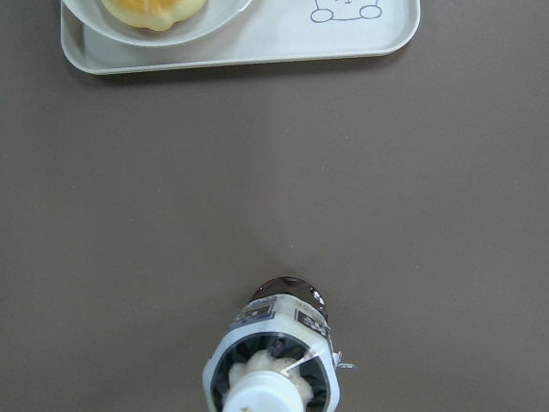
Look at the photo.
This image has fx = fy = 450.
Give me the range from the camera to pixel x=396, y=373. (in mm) around 358 mm
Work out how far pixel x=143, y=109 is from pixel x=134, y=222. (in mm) around 100 mm
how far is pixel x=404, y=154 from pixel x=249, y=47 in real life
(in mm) around 160 mm
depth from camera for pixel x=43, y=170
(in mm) around 394 mm
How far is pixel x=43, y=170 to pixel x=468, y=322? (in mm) around 382 mm
